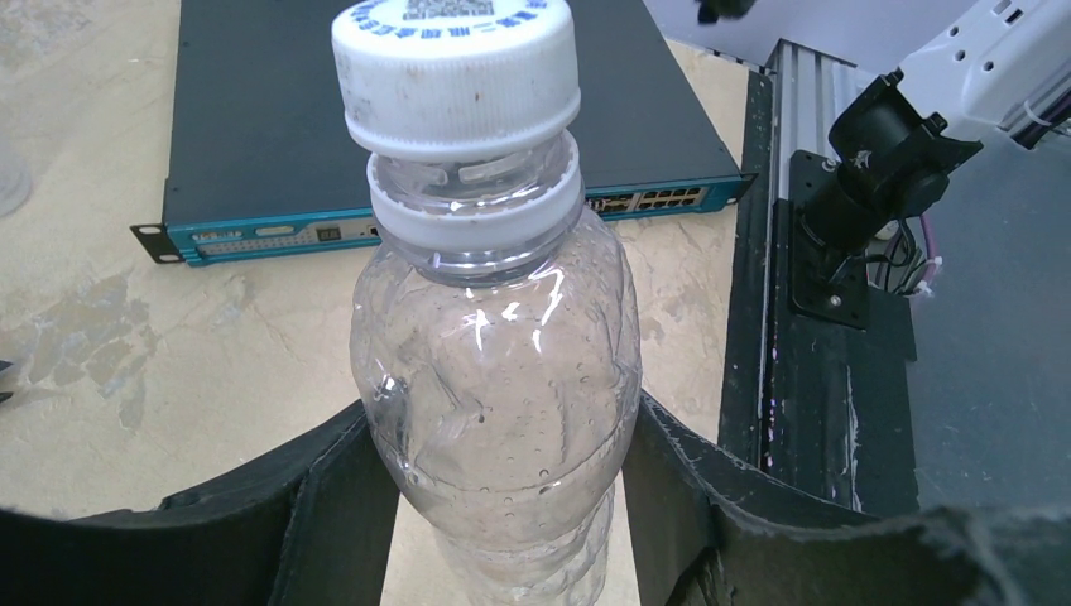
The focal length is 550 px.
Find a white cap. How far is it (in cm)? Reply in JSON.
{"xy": [459, 82], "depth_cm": 6.0}
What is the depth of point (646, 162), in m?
0.463
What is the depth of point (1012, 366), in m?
0.465
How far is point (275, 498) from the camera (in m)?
0.074
